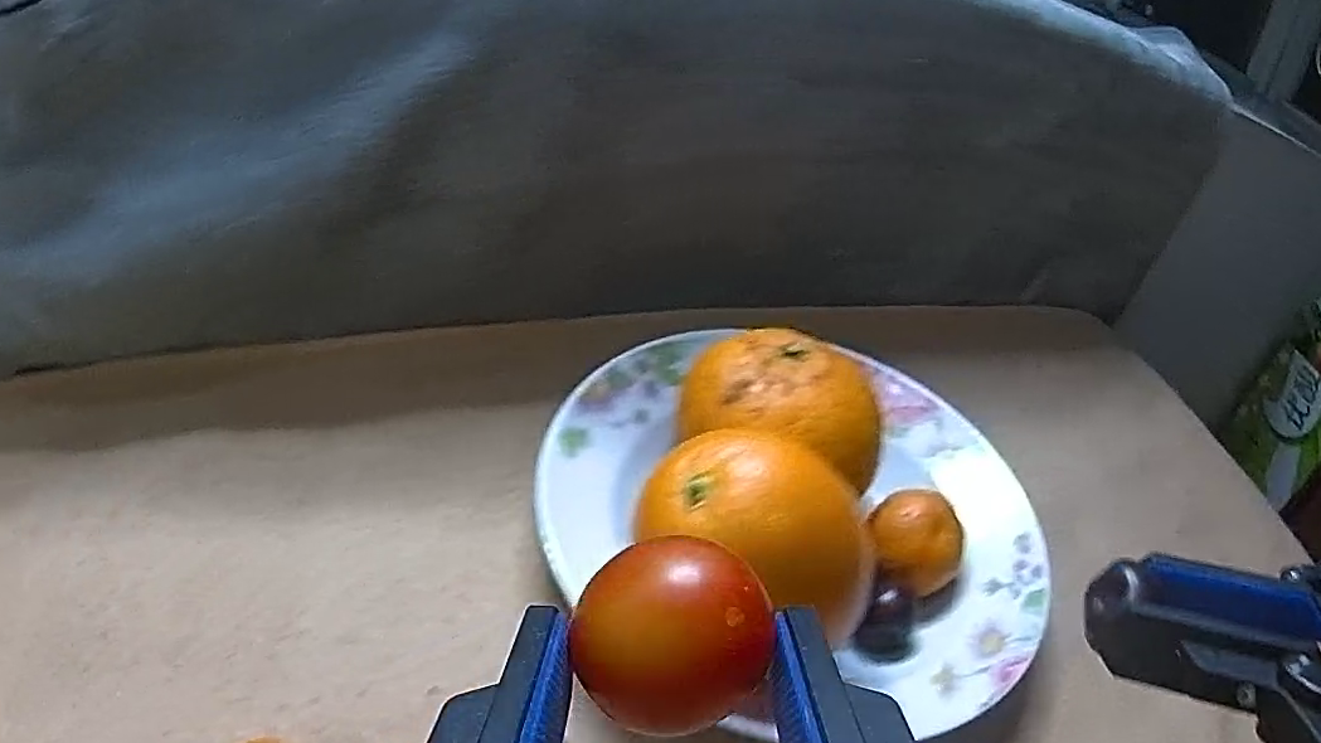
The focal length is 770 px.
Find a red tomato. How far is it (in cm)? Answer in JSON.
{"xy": [671, 635], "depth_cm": 10.9}
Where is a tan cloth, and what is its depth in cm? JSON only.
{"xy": [58, 576], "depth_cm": 19.2}
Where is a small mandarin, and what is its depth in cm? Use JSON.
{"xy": [917, 540], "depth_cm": 24.6}
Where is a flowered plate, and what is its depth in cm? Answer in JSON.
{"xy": [1018, 616], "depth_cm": 23.6}
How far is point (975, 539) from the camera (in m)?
0.269
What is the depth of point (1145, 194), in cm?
38.4
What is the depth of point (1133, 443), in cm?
36.5
